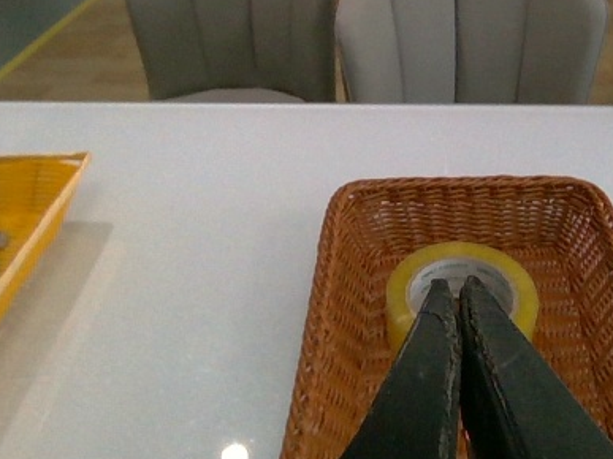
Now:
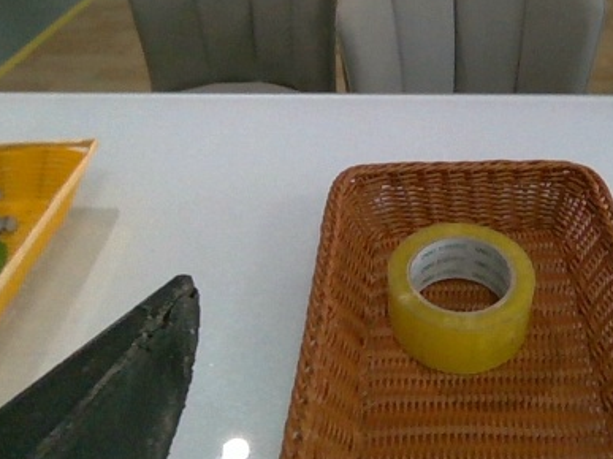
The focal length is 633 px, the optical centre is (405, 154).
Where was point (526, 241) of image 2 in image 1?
[529, 258]
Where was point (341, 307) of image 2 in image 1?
[338, 330]
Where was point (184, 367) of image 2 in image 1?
on the gripper
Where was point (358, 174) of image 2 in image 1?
[357, 190]
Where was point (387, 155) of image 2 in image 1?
[386, 168]
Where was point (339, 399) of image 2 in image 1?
[336, 428]
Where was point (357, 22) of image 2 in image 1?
[356, 30]
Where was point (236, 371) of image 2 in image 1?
[231, 395]
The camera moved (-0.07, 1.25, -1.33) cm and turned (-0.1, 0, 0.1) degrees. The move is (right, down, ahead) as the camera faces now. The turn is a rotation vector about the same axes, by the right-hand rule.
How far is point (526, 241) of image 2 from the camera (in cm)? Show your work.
Same point in image 1: (529, 258)
Lens distortion: small
Without the rotation = (529, 258) rotated by (0.1, 0, -0.1) degrees = (529, 257)
Parallax in y = 257 - 241 = 16 px
Pixels from centre = 257 - 154 = 103 px
Depth = (focal length × move down - pixels from centre × move ahead) / parallax = (633 × 1.25 - 103 × (-1.33)) / 16 = (791.25 - (-136.99)) / 16 = 928.24 / 16 = 58.0 cm
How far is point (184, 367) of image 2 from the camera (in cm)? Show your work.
Same point in image 1: it moves with the camera, so can't triangulate
Depth ≈ 9.3 cm
